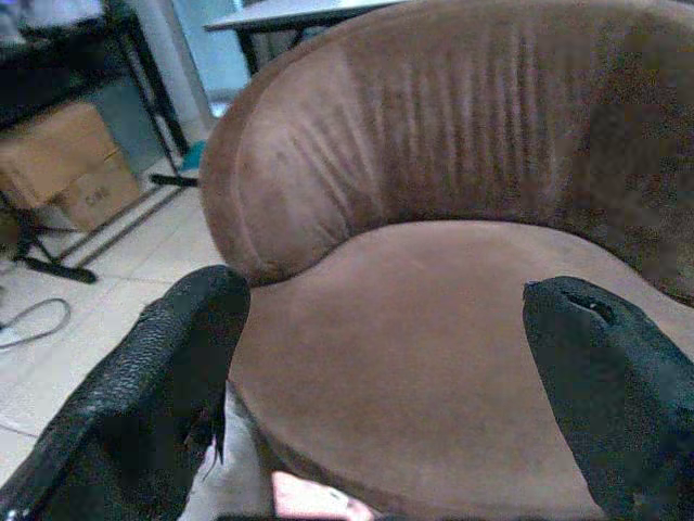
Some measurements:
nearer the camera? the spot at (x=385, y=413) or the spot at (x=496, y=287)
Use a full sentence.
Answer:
Comparing how far the spot at (x=385, y=413) and the spot at (x=496, y=287) are from the camera, the nearer is the spot at (x=385, y=413).
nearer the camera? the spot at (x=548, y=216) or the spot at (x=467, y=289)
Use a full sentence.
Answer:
Comparing how far the spot at (x=548, y=216) and the spot at (x=467, y=289) are from the camera, the nearer is the spot at (x=467, y=289).
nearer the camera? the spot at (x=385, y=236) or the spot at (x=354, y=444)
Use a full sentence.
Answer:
Comparing how far the spot at (x=385, y=236) and the spot at (x=354, y=444) are from the camera, the nearer is the spot at (x=354, y=444).
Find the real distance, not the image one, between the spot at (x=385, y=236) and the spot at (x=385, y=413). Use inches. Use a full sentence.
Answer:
From the spot at (x=385, y=236) to the spot at (x=385, y=413) it is 15.2 inches.
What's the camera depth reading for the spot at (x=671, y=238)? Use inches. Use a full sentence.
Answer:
The camera is separated from the spot at (x=671, y=238) by 23.7 inches.
